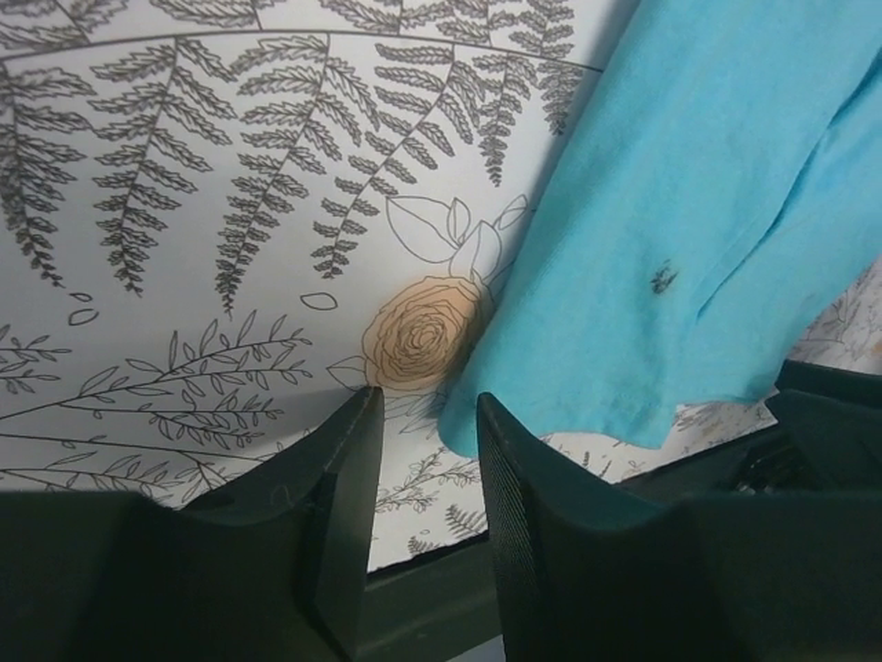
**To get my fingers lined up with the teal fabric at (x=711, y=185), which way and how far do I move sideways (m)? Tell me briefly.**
Around 0.085 m to the right.

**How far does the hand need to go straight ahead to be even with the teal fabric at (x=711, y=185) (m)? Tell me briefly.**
Still 0.056 m.

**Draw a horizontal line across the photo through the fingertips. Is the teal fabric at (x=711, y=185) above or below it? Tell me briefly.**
In the photo, the teal fabric at (x=711, y=185) is above the fingertips.

